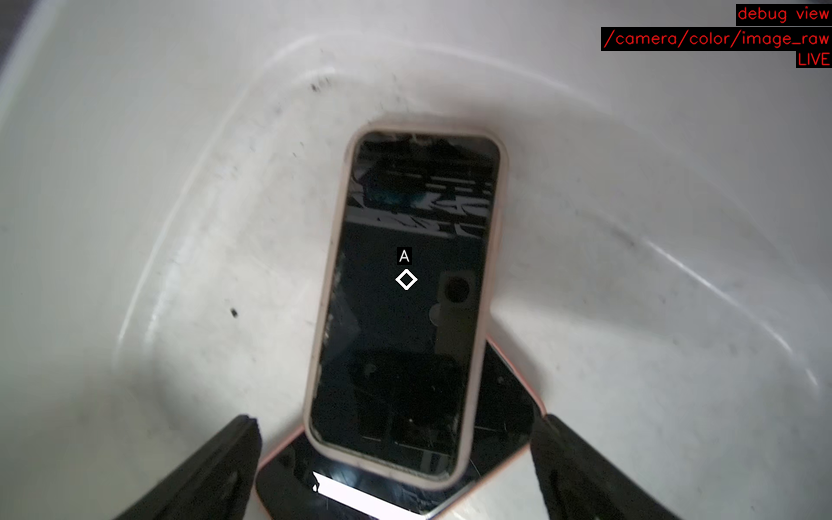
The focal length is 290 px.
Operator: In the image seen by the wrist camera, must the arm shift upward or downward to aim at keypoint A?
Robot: up
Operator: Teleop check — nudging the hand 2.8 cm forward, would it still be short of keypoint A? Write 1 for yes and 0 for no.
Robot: 1
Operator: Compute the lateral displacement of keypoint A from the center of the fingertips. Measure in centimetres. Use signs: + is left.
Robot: 0.2
